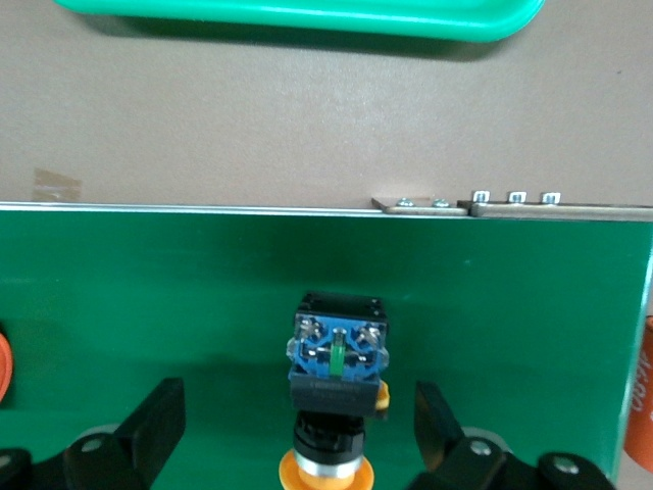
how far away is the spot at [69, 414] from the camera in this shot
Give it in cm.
18.1 cm or so.
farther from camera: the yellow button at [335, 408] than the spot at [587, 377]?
no
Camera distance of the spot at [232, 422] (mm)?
177 mm.
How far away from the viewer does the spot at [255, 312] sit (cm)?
Roughly 16.8 cm.
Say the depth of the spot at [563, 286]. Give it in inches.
It's roughly 6.3 in from the lens.
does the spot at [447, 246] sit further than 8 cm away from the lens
yes
